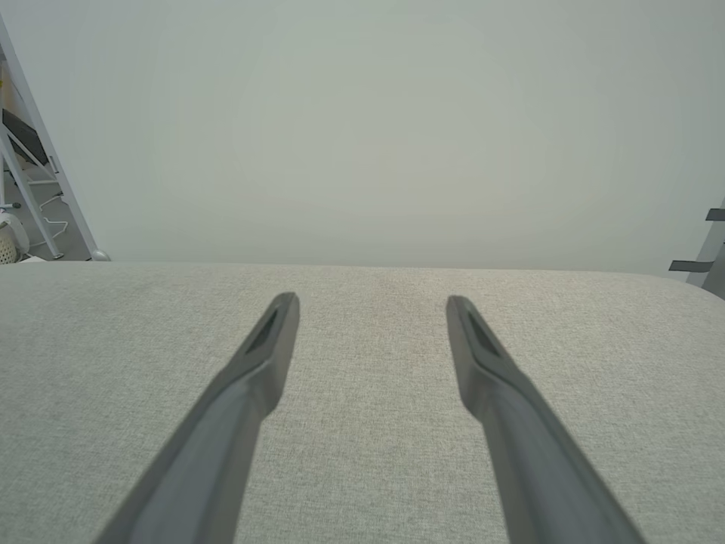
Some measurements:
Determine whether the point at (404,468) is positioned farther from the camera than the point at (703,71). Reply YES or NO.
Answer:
NO
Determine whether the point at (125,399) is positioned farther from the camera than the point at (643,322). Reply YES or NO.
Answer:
NO
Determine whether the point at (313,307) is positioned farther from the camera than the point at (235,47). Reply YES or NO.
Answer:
NO
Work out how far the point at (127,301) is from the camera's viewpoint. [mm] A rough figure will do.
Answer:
386 millimeters
